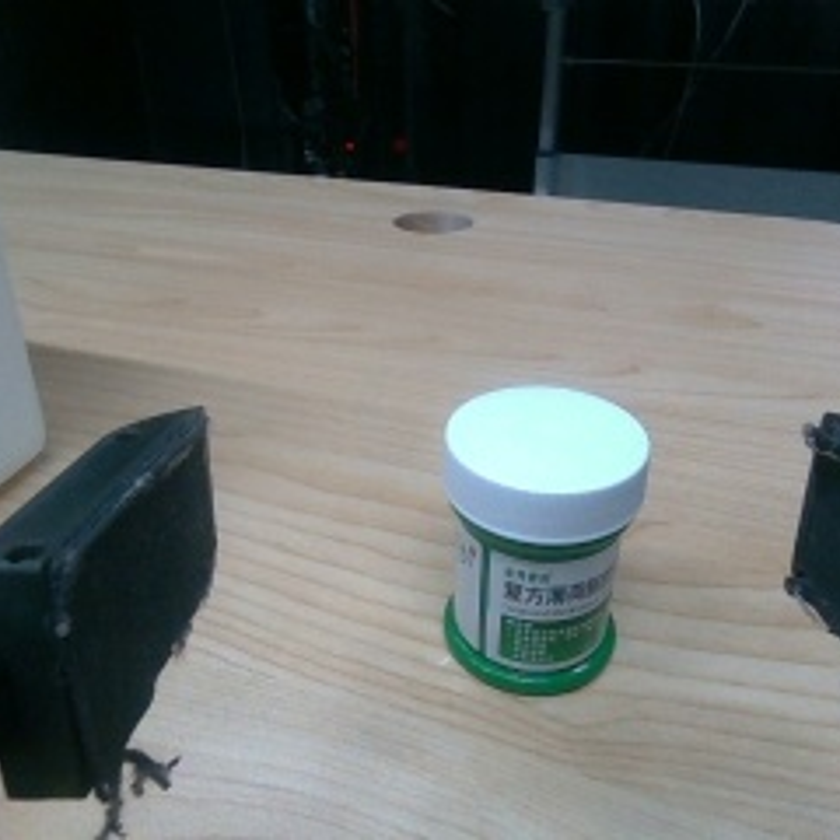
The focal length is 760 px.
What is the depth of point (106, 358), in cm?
30.4
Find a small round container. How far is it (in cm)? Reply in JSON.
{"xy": [547, 446], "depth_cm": 14.9}
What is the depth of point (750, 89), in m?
1.846
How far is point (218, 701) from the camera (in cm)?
16.2
